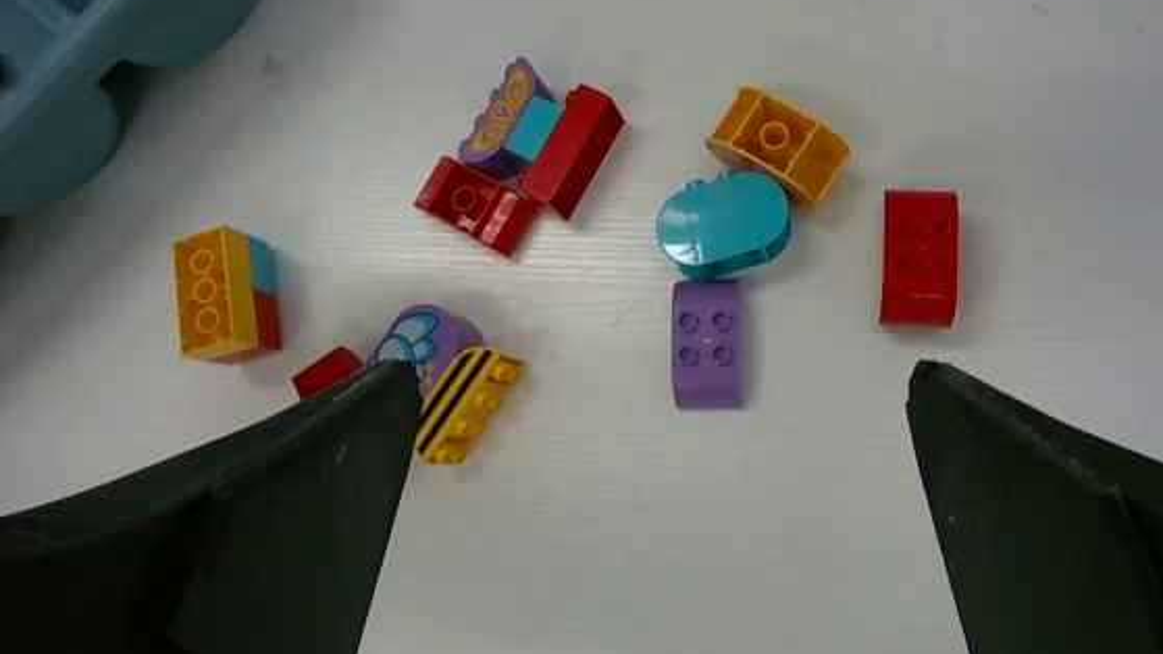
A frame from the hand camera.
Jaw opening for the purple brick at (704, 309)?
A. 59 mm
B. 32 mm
B
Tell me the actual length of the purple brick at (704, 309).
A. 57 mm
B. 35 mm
A
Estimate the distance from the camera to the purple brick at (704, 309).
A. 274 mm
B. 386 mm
B
